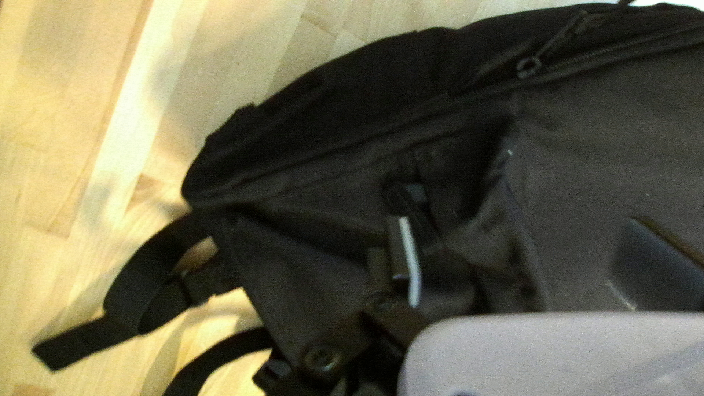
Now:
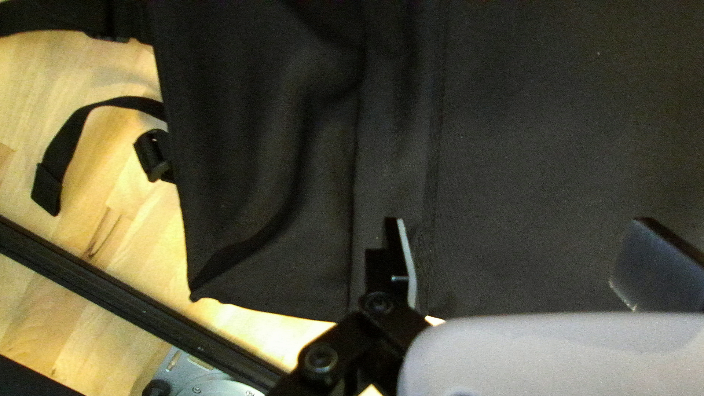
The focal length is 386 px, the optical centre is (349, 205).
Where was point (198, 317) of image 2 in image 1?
out of view
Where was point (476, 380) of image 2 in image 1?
on the gripper
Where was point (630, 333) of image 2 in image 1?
on the gripper
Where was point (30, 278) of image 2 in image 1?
out of view
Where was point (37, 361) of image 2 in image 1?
out of view
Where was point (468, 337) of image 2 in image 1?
on the gripper
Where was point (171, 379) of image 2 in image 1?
out of view
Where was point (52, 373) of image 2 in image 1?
out of view
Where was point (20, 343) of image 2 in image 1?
out of view
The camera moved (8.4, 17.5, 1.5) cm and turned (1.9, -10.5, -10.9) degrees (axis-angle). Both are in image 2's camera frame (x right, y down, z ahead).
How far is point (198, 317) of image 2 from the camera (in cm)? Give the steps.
Same point in image 1: out of view, so can't triangulate
Depth ≈ 38.4 cm
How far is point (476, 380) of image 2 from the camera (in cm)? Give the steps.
Same point in image 1: it moves with the camera, so can't triangulate
Depth ≈ 6.9 cm
